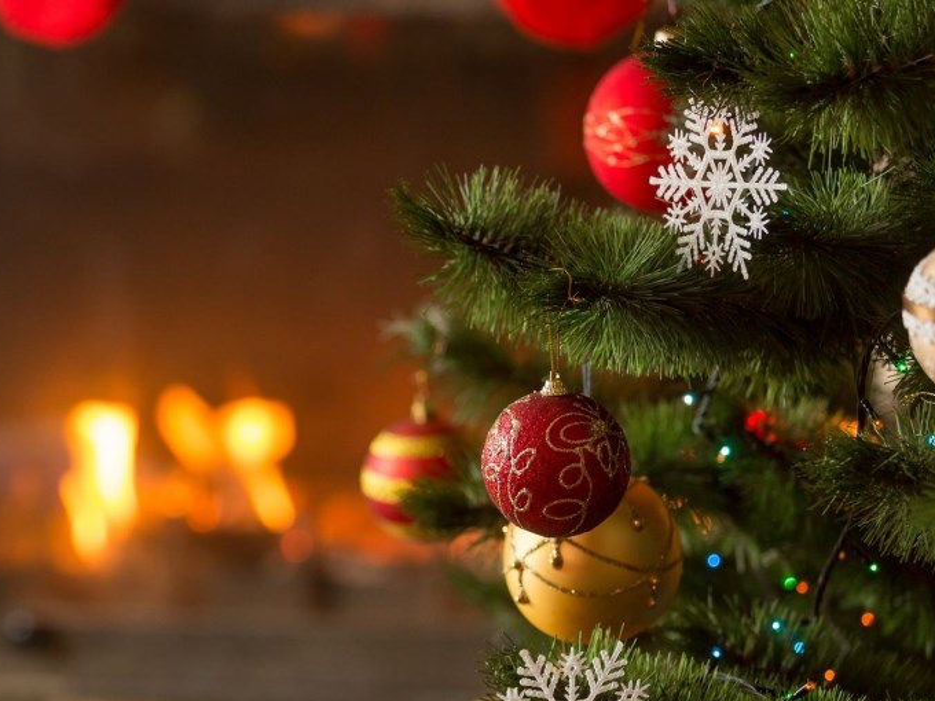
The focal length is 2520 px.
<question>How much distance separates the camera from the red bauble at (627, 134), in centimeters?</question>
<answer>116.9</answer>
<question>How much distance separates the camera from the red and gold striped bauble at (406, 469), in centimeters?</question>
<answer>135.2</answer>
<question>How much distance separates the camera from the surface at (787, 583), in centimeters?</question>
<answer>124.2</answer>
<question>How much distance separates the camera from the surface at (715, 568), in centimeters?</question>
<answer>129.7</answer>
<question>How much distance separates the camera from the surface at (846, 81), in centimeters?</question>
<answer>96.1</answer>
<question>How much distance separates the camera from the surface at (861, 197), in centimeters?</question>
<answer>102.5</answer>
